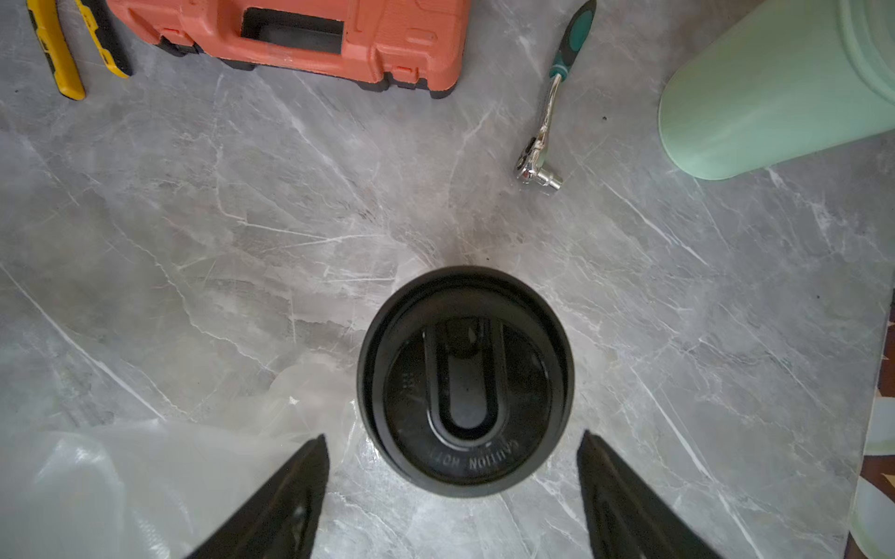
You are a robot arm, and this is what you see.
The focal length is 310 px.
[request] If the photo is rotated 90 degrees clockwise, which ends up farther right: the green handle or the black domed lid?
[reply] The green handle
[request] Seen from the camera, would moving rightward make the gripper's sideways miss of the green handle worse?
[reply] No
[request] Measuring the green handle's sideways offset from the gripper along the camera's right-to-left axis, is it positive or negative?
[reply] Negative
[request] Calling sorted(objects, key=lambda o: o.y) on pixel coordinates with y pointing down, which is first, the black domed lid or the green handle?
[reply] The green handle
